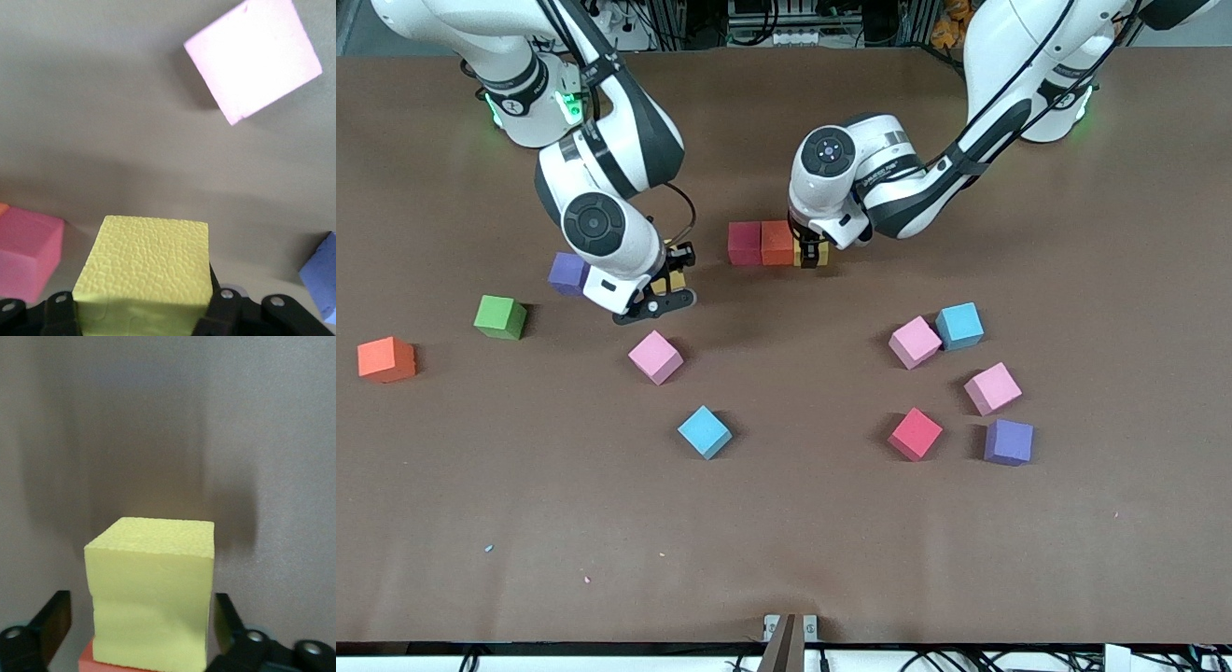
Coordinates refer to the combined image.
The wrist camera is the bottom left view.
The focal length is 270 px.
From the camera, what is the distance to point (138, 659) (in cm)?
12.9

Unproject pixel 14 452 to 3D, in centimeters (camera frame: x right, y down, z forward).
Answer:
(-10.5, -3.5, 18.1)

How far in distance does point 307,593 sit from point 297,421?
10.4cm

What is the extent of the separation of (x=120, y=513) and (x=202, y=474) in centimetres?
5.9

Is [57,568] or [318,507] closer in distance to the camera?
[318,507]

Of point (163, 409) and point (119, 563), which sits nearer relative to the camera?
point (119, 563)

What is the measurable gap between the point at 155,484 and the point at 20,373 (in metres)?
0.111

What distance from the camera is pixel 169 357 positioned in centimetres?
15.4

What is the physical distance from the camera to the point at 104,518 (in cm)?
18.1

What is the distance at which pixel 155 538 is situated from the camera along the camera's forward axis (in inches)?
5.42

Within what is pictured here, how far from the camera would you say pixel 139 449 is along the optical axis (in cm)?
16.7

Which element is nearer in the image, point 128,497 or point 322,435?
point 322,435

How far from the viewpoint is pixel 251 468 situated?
159mm

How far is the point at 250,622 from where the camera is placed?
0.180 meters

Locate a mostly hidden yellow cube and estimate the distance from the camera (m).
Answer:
[150, 596], 0.121 m

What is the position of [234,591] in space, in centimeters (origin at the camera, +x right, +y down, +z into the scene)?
(4.3, 5.7, 17.7)

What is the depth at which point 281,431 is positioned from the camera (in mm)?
153
